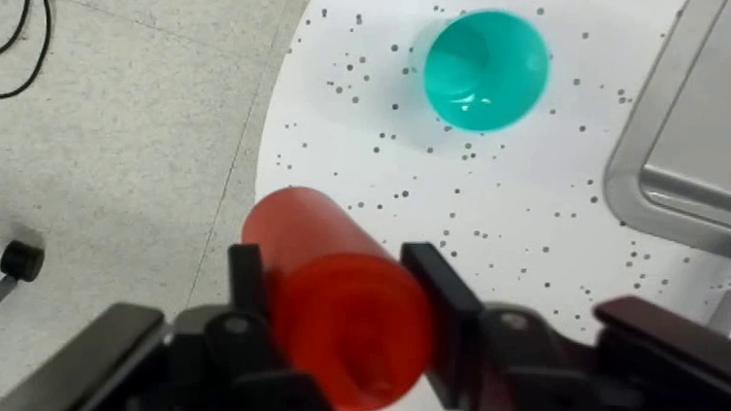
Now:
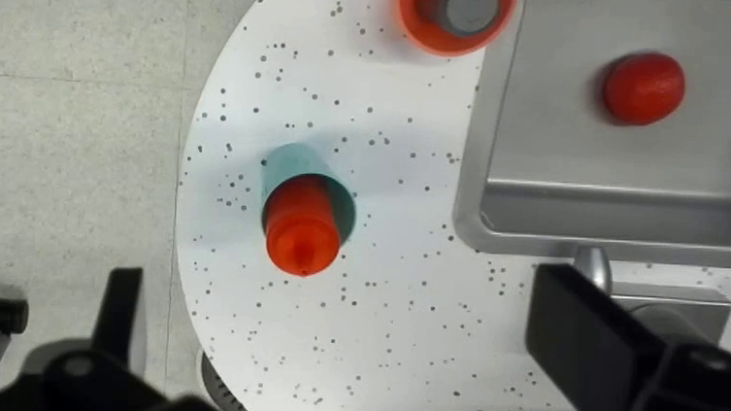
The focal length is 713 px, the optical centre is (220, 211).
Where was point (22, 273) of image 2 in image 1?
[48, 219]
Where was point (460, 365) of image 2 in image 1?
hidden
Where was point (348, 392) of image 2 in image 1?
hidden
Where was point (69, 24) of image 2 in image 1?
out of view
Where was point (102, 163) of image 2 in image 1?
[161, 123]
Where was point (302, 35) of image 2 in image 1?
out of view
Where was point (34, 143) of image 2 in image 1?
[98, 84]
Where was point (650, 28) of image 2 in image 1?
out of view
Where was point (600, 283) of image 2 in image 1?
out of view
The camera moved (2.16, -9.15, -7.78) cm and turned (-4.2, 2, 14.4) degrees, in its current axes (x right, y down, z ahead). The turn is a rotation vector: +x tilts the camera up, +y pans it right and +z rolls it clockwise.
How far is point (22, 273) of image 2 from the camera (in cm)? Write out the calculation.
In image 1: (48, 219)
Lens distortion: small
Corrected for the turn = (48, 219) rotated by (4.2, -2, -14.4) degrees = (23, 213)
Parallax in y = 213 - 273 = -60 px
Pixels from centre = 213 - 211 = 2 px
Depth = (focal length × move down - pixels from centre × move ahead) / parallax = (713 × (-9.15) - 2 × (-7.78)) / (-60) = (-6523.95 - (-15.56)) / (-60) = -6508.39 / (-60) = 108.5 cm
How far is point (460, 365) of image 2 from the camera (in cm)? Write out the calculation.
In image 1: hidden, so can't triangulate
Estimated depth ≈ 46.1 cm
